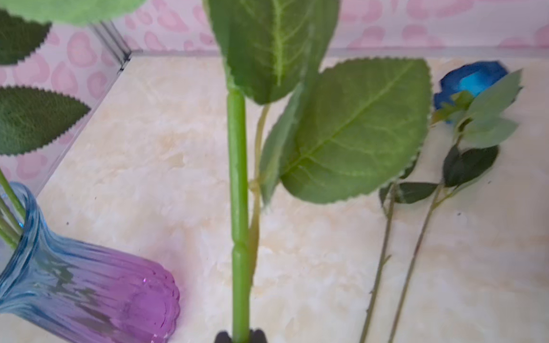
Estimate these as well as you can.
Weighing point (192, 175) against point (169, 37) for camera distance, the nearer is point (192, 175).
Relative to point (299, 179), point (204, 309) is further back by 0.285 meters.
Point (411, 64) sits 0.073 meters from the camera.
